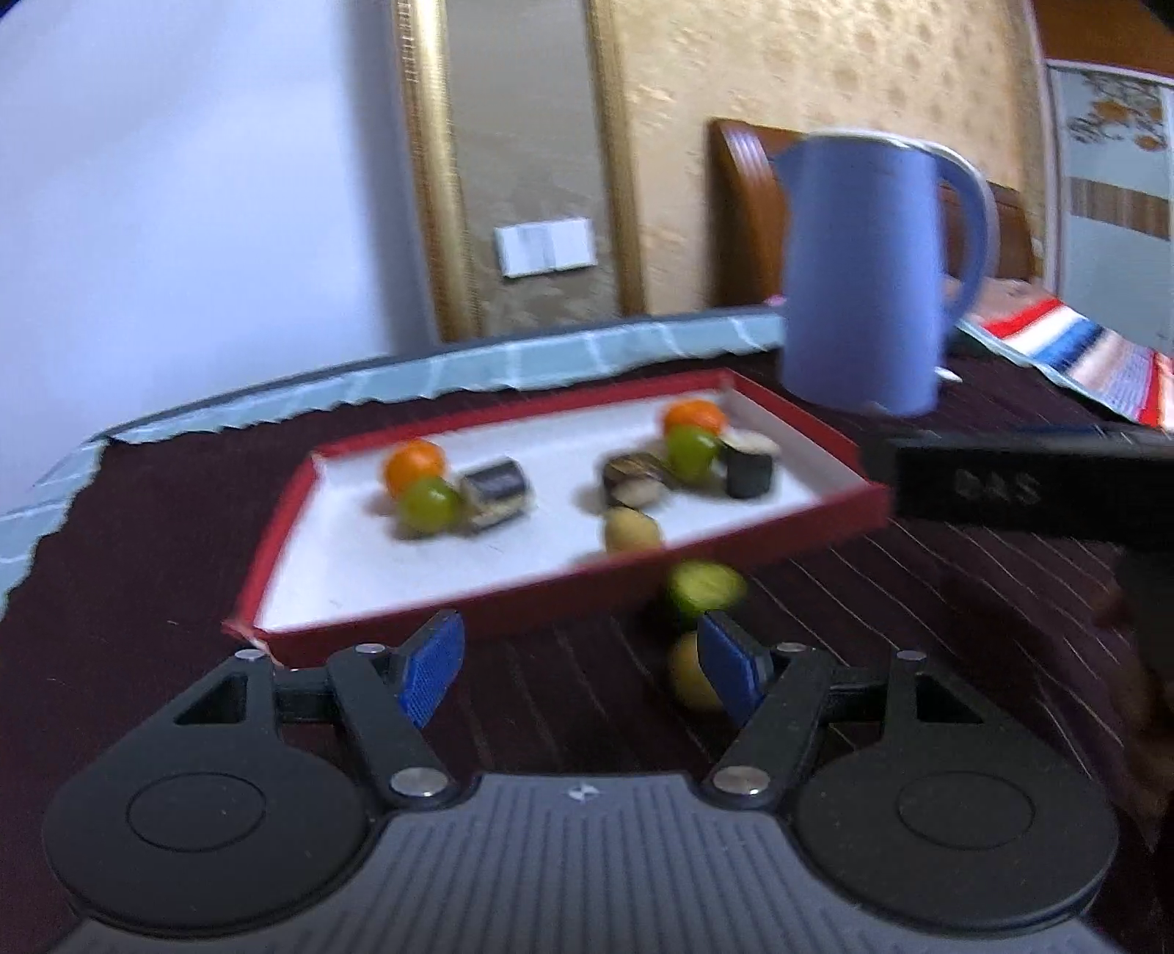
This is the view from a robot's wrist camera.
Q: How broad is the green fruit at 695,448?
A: 28 millimetres
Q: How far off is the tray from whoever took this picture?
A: 279 millimetres
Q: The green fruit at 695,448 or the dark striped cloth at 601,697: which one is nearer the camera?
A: the dark striped cloth
